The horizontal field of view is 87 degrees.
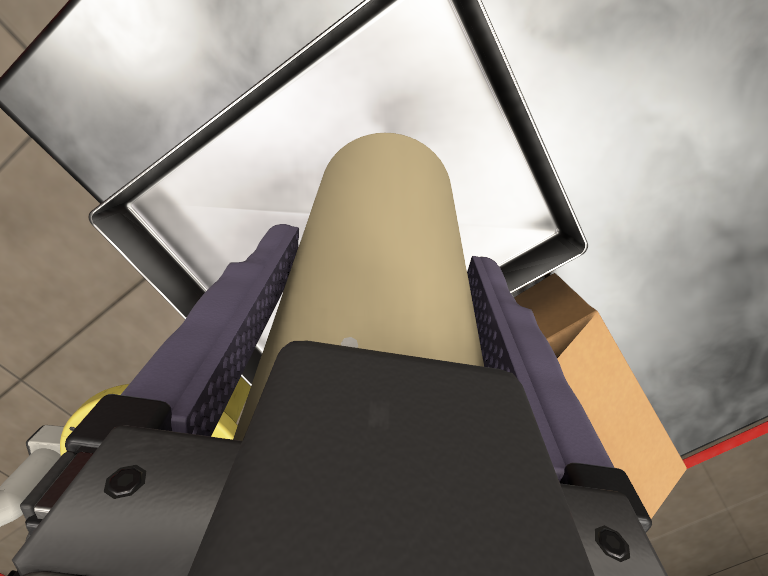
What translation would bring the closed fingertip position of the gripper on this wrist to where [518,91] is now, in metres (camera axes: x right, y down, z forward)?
(0.093, -0.124, 0.110)

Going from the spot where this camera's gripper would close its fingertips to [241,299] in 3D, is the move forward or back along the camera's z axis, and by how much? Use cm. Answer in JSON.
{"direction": "back", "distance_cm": 5.8}

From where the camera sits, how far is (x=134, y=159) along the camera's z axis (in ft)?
1.107

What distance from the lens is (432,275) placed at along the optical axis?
12.0 cm

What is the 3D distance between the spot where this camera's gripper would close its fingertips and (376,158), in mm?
43

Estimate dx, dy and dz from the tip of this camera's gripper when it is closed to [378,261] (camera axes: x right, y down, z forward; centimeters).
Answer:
(-0.1, 0.4, -5.1)

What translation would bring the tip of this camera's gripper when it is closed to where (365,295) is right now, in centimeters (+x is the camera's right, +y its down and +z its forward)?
(-0.5, 1.4, -6.2)

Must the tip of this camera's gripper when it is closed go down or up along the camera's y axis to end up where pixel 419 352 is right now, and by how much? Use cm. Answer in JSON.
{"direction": "down", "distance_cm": 2.7}

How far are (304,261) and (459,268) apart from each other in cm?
5.2

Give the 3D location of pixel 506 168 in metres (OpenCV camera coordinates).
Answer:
(0.105, -0.102, 0.345)

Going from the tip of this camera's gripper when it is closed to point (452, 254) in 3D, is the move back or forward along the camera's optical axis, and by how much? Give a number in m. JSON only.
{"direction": "back", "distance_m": 0.029}

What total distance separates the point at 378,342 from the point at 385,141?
0.121 m

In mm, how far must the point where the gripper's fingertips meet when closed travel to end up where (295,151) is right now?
209

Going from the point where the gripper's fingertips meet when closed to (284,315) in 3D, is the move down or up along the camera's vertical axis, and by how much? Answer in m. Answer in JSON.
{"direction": "down", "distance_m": 0.020}

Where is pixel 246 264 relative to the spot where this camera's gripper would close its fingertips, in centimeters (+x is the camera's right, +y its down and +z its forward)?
(-4.3, 0.5, -4.1)

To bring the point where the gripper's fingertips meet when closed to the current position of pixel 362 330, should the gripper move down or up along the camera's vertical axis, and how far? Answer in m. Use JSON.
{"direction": "down", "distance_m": 0.022}

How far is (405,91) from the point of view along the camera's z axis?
318mm

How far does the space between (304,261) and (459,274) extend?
0.052 m

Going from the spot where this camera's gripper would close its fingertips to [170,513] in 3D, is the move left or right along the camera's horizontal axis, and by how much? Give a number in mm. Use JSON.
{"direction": "left", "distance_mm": 27}

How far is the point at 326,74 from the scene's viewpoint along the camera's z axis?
0.312 metres
